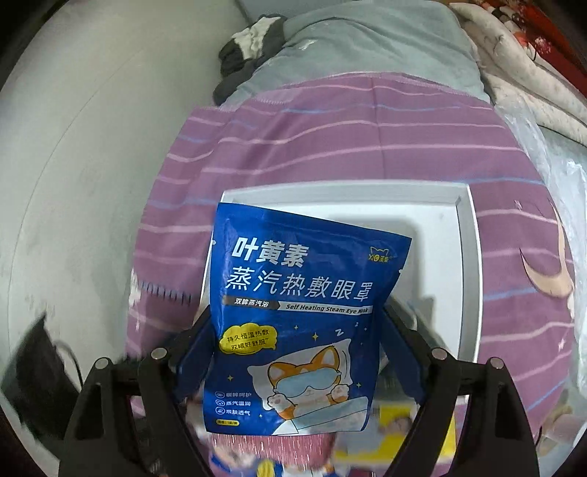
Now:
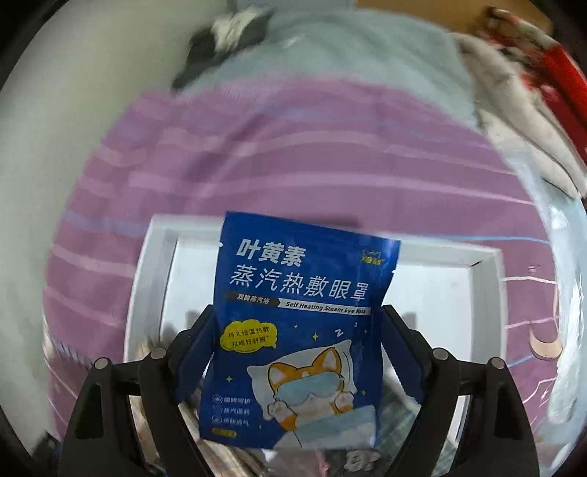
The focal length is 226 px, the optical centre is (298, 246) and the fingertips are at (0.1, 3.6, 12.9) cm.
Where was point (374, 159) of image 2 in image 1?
[371, 133]
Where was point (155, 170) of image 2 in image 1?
[219, 161]
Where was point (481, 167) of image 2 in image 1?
[465, 125]
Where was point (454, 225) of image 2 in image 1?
[438, 174]
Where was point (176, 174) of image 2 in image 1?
[235, 161]
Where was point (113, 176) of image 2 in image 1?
[186, 170]
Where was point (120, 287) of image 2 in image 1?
[202, 239]
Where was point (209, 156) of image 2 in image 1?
[257, 147]
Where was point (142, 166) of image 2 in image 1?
[210, 159]
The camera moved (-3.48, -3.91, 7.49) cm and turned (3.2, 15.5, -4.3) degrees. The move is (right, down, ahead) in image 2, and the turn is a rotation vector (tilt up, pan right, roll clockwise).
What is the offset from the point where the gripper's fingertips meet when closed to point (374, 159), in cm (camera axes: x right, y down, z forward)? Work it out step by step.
Same point in image 1: (371, 133)
Lens distortion: too large to triangulate
Estimated depth ~ 16.1 cm
Right of the camera ~ 6.0 cm
Down from the camera ~ -6.8 cm
Offset = (right, down, depth) - fingertips = (6.0, -6.8, 16.1) - (0.1, 3.6, 12.9) = (5.9, -10.4, 3.2) cm
Would closing now pinch that exact spot? no
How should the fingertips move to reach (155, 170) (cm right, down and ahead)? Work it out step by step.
Same point in image 1: (219, 161)
Lens distortion: too large to triangulate
Estimated depth ~ 15.3 cm
Right of the camera ~ -11.9 cm
Down from the camera ~ -6.4 cm
Offset = (right, down, depth) - fingertips = (-11.9, -6.4, 15.3) - (0.1, 3.6, 12.9) = (-12.0, -10.0, 2.4) cm
Would closing now pinch that exact spot? no
